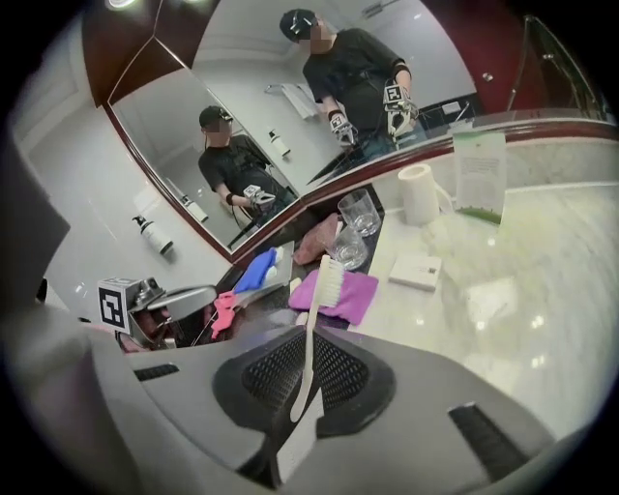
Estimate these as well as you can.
Input: Camera-wise, the point at (419, 342) or the point at (365, 205), which is closer?
Output: point at (419, 342)
Input: Let me check the distance from the point at (429, 275) to the point at (321, 240). Measure in cm.
Output: 25.9
Input: How far away does the point at (253, 273) sit from the point where this was shot, in cm?
Output: 41.3
Input: Which one is closer up, the point at (429, 275) or the point at (231, 272)?
Output: point at (429, 275)
Input: Depth of the point at (321, 240) from the viewer, in cm?
Output: 37.9
Input: Using depth, how far is the point at (365, 205) from the point at (339, 305), in cm?
Output: 22.3
Input: From the camera's point of view, is the point at (339, 305) more than 9 cm away?
Output: yes
Input: Measure how far the point at (419, 342) and the point at (231, 272) are from each other. Measure in cm.
Output: 63.8
